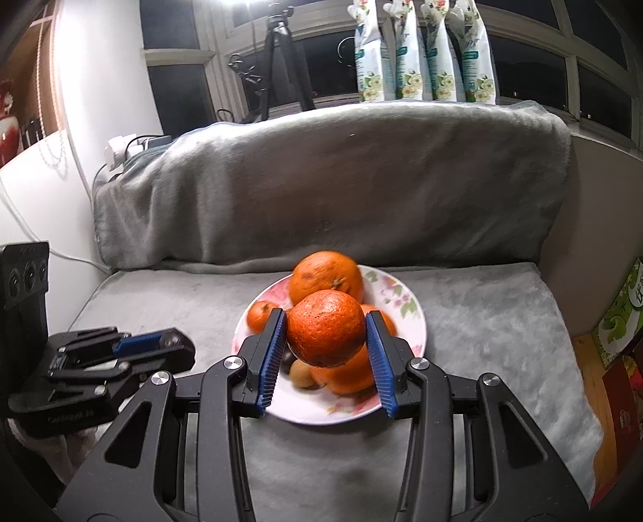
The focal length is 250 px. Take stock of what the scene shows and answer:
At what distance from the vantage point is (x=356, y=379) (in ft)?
0.51

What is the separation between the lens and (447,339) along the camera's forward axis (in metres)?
0.21

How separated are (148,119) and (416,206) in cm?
74.7

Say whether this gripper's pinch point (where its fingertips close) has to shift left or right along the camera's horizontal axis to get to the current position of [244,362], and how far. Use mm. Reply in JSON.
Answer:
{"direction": "left", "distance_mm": 28}

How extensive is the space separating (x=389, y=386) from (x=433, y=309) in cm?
18.9

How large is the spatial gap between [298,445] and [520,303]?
26.2 centimetres

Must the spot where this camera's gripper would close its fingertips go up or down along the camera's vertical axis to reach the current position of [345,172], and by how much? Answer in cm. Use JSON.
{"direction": "up", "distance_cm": 12.1}

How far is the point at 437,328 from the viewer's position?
0.22 m

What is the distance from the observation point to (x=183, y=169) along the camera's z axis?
0.28 m

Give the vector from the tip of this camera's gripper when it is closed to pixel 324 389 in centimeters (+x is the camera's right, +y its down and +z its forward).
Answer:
(0.0, 8.1, 6.1)

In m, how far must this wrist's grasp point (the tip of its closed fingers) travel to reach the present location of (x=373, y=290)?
0.13

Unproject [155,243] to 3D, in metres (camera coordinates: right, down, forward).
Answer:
(-0.287, -0.017, 0.355)

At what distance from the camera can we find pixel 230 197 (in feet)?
0.92

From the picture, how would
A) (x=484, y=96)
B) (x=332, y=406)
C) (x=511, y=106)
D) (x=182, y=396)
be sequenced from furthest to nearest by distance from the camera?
(x=484, y=96), (x=511, y=106), (x=332, y=406), (x=182, y=396)

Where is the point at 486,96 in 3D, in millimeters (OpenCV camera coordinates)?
(267, -256, 277)

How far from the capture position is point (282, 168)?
25.7 cm

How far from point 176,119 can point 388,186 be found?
908 millimetres

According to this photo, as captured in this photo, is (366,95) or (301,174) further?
(366,95)

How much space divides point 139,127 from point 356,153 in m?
0.66

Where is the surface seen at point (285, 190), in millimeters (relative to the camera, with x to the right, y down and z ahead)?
(-42, -71, 273)

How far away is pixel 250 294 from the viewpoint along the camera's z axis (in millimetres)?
313

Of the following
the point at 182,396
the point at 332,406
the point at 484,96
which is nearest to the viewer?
the point at 182,396

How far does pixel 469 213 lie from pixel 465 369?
0.17 meters

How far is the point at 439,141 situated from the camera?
20.7 centimetres

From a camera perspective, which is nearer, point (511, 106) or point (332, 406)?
point (332, 406)

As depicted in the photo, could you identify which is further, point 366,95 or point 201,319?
point 366,95

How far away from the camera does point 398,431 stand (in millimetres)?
148
